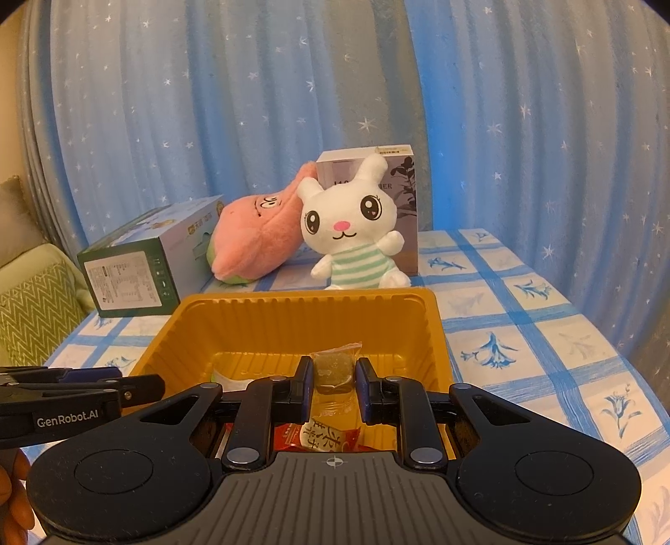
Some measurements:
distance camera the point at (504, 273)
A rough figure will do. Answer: Roughly 443 mm.
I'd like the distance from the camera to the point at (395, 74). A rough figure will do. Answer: Roughly 485 mm.
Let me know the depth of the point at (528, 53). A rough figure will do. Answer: Roughly 380 mm.
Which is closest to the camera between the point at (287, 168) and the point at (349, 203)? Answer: The point at (349, 203).
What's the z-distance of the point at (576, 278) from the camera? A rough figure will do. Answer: Roughly 565 mm.
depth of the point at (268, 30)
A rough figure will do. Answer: Roughly 527 mm.
